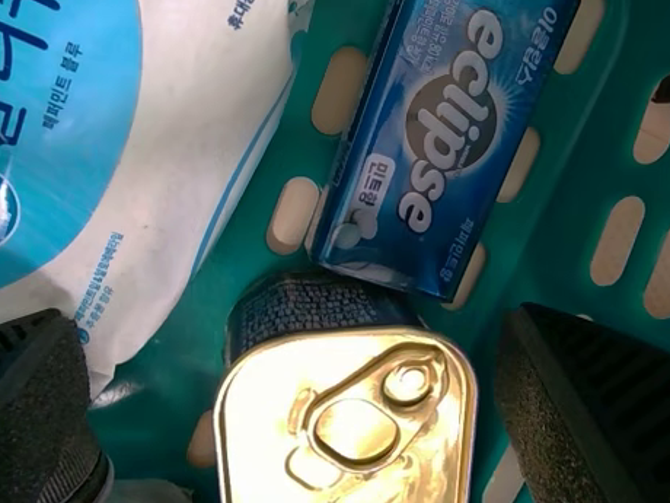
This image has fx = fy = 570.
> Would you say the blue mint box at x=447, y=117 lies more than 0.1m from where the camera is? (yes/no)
Yes.
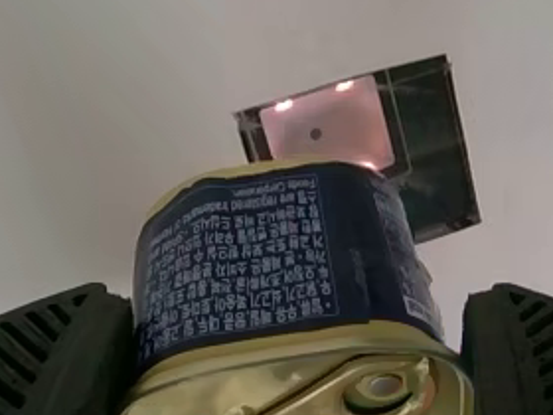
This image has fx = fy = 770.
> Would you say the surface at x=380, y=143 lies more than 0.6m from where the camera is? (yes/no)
No.
